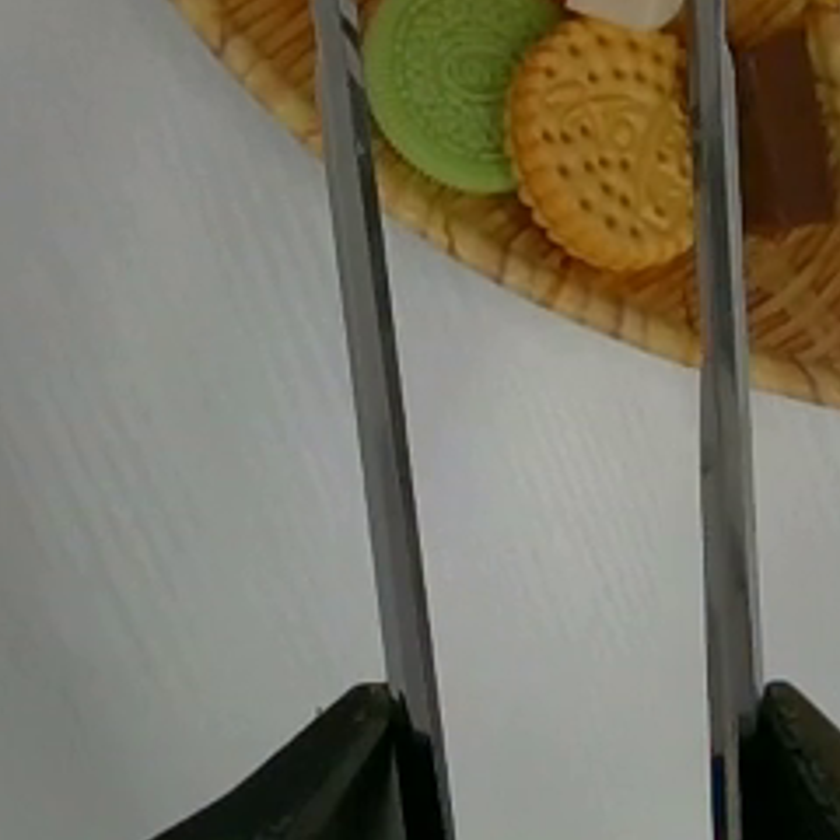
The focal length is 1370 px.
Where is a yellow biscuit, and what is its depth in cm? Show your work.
Pixel: (596, 99)
Edges: (600, 22), (600, 267)
Size in the image = 267 - 22 = 245 px
Physical size ≈ 4.6 cm
Depth = focal length × physical size / size in the image = 1370 × 4.6 / 245 = 25.7 cm
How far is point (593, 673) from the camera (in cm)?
33.3
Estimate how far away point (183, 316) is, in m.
0.29
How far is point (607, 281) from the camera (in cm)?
26.6
